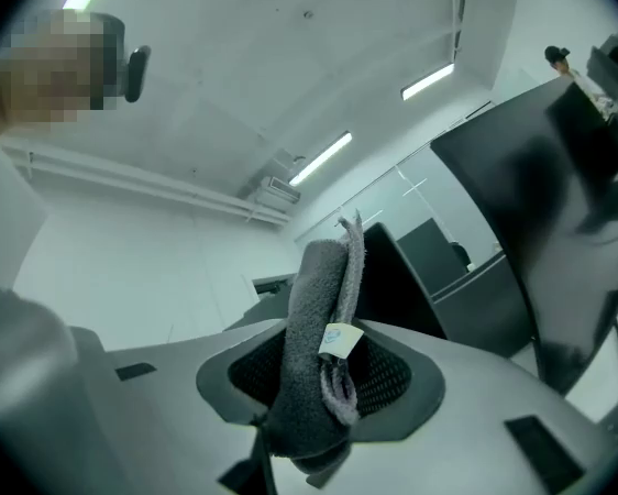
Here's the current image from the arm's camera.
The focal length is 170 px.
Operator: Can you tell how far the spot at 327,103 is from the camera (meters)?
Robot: Approximately 2.2 m.
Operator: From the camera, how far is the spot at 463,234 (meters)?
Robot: It's roughly 1.9 m from the lens.
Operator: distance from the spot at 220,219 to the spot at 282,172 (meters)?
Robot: 1.5 m or so.
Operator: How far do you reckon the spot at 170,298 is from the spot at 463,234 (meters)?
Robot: 3.7 m
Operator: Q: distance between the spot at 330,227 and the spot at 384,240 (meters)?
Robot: 2.9 m
